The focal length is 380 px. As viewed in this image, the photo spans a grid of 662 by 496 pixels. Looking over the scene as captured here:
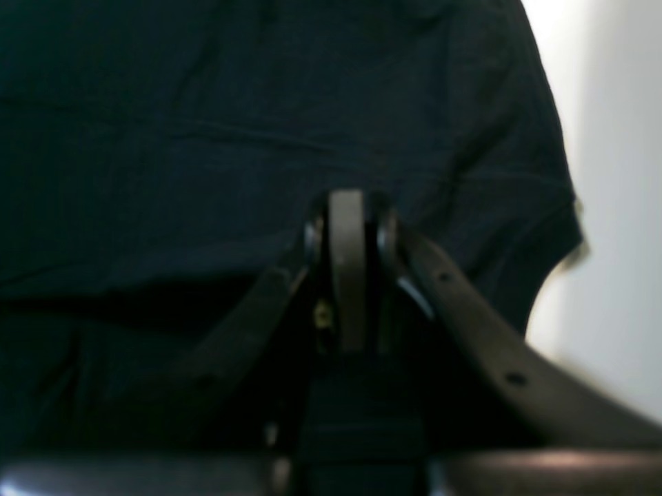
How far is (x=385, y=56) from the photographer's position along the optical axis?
256 millimetres

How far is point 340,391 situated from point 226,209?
125mm

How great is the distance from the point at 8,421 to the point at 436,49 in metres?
0.330

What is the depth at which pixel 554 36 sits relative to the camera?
10.07 inches

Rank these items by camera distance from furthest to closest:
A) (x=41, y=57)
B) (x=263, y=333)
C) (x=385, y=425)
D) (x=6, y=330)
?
(x=41, y=57) > (x=6, y=330) > (x=385, y=425) > (x=263, y=333)

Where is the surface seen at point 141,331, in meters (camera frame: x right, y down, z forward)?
(-0.102, 0.045, 0.214)

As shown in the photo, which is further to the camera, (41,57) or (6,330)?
(41,57)

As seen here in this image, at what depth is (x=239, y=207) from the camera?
233 millimetres

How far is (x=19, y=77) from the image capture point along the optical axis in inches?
10.66

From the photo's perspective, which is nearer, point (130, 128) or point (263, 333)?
point (263, 333)

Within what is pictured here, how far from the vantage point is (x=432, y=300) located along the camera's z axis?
0.243 feet

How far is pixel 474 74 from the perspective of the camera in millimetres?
245

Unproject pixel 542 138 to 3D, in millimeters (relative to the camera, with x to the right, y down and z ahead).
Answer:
(135, -70, 229)

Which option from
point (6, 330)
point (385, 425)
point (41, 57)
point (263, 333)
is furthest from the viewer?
point (41, 57)

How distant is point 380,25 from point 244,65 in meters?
0.099

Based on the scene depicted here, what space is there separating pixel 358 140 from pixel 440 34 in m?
0.101

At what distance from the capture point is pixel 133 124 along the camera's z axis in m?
0.255

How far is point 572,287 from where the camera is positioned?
0.205 m

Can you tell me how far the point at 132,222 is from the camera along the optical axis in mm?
234

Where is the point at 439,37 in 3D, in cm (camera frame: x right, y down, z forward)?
(7.6, -14.6, 25.6)

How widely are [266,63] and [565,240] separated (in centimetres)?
22.5

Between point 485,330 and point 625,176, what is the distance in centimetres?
23.0

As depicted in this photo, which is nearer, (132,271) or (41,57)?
(132,271)
